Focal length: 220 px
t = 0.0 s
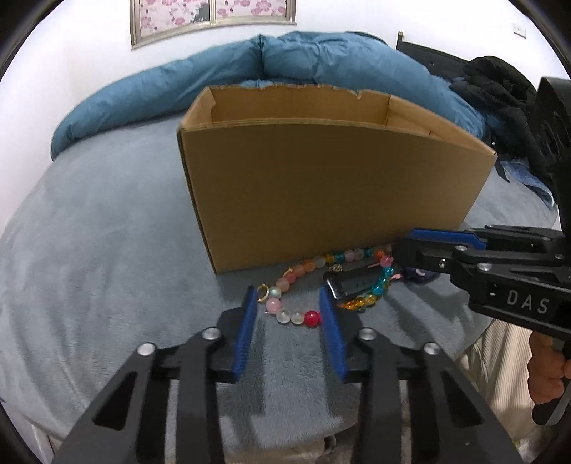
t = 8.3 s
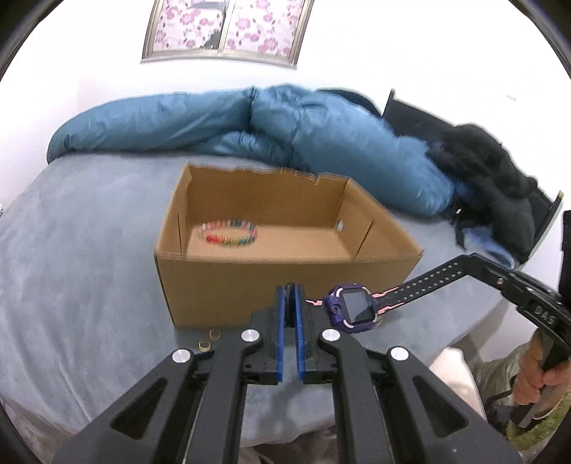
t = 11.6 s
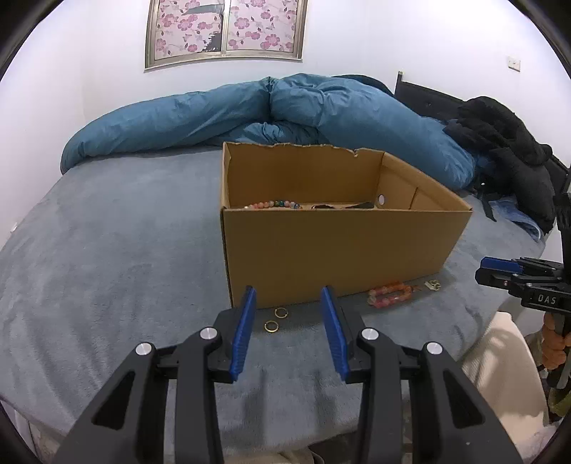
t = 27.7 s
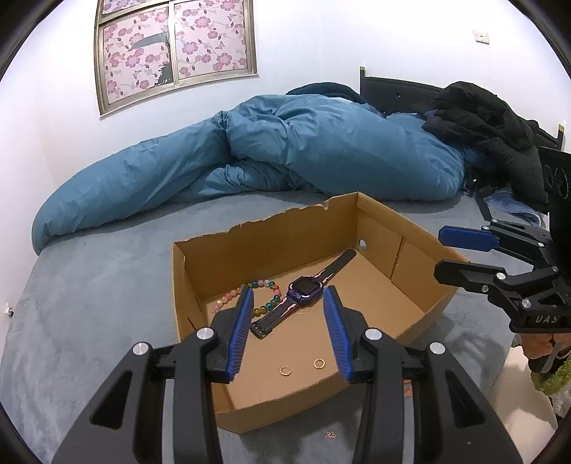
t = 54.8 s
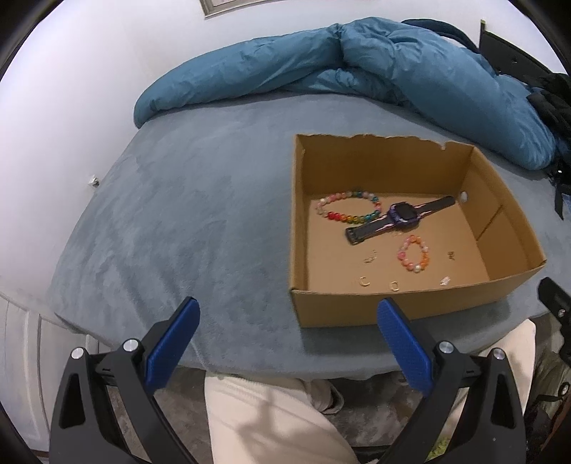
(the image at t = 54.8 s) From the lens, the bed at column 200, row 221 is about 33.8 cm away.
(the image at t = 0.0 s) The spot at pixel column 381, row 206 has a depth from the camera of 15.0 cm.
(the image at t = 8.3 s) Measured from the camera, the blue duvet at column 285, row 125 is 57.1 cm away.
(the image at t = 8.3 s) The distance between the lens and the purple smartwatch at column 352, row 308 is 16.7 cm.
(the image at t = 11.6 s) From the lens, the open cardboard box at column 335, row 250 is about 17.7 cm away.
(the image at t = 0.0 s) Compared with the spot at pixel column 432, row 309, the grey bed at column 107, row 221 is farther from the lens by 5.5 cm.
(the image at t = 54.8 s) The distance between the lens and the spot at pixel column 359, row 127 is 44.1 cm.
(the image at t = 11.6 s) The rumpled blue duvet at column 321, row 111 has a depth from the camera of 53.2 cm.
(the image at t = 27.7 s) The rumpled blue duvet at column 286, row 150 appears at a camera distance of 49.5 cm.
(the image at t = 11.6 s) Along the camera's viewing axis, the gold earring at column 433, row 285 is 25.2 cm out.
